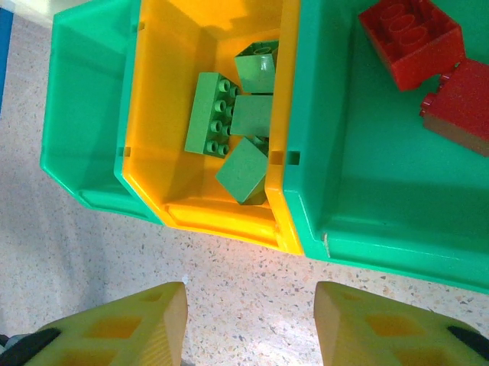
Going straight to the red lego near <416, 40> from the green lego near <209, 129>, does the wrist move toward the image's right or left side?
Answer:
Right
Is it accurate to tell a viewer of this photo that the red lego near <416, 40> sits on the left side of the green lego near <209, 129>?
Answer:
No
If a photographer sorted just the red lego near <416, 40> and the green lego near <209, 129> into near and far layers, would the green lego near <209, 129> go in the foreground or the background?
Answer:
The background
Sweeping a ruler's edge top-to-bottom across the picture, which object does it meet first, the green lego near <209, 129> or the red lego near <416, 40>?
Answer:
The red lego
